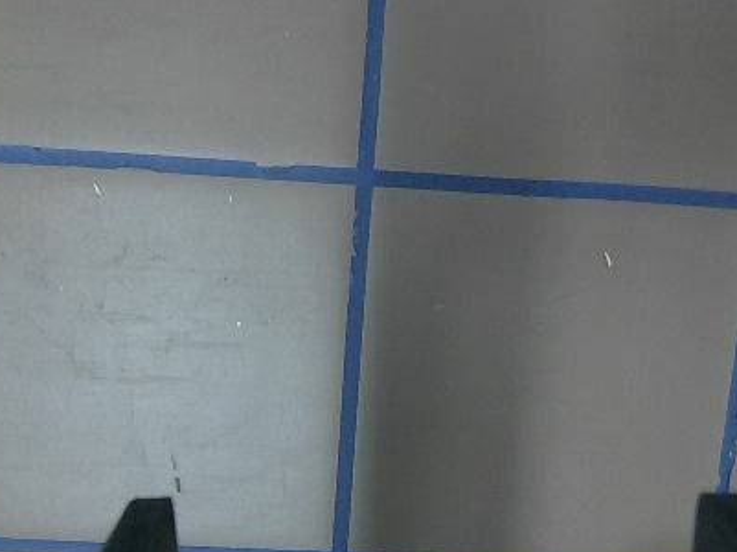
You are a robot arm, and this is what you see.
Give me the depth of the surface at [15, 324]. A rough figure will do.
50 cm

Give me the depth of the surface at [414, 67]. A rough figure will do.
49 cm

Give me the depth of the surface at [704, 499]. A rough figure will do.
14 cm

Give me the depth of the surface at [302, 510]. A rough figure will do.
52 cm

